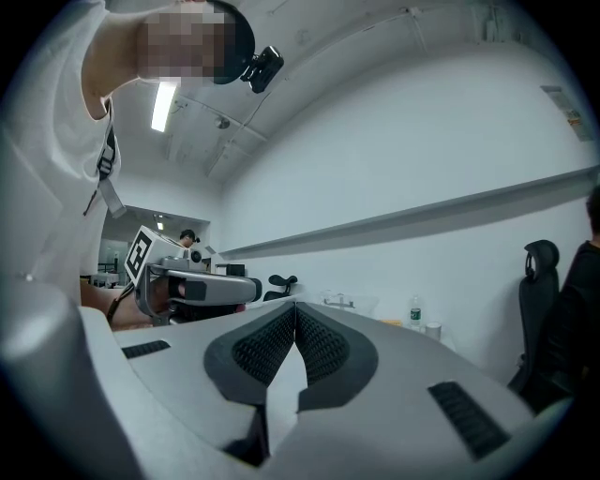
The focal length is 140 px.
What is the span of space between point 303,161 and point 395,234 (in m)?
1.063

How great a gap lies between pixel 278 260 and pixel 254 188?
3.538 feet

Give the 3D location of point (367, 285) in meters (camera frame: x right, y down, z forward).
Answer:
(0.514, 0.358, 0.931)

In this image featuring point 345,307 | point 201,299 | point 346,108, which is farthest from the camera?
point 346,108

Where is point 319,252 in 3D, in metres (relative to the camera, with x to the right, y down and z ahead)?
(0.207, 0.149, 1.247)

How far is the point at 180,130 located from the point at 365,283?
10.506ft

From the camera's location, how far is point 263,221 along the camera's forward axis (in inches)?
64.77

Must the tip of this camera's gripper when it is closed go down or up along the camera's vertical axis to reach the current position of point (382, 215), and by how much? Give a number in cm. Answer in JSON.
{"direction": "up", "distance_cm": 18.2}

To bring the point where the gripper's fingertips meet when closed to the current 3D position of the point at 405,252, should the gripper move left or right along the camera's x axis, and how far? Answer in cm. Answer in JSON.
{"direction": "right", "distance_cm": 72.0}

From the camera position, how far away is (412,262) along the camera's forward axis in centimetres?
74.4

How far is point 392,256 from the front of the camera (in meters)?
0.841

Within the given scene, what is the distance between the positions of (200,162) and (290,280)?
306.9cm

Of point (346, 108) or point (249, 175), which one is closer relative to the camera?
point (346, 108)

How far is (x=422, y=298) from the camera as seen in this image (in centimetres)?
66.6

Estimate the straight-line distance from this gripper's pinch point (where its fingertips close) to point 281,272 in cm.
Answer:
149.1

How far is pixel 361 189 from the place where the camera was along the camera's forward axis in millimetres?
902

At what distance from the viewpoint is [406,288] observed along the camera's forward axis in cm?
74.8

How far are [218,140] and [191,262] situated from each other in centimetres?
276.7

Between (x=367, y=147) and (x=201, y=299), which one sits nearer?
(x=201, y=299)

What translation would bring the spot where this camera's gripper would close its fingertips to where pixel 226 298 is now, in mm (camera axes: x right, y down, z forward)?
(-60, 8, 16)

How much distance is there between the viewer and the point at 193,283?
11.6 cm

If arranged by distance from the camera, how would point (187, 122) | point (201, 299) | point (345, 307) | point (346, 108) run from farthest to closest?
1. point (187, 122)
2. point (346, 108)
3. point (345, 307)
4. point (201, 299)

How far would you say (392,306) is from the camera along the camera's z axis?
787 millimetres

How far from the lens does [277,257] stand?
1.626 metres

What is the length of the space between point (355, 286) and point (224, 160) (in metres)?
2.889

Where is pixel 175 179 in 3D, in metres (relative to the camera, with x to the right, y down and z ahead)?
(-2.349, -1.106, 2.170)

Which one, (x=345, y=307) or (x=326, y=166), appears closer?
(x=345, y=307)
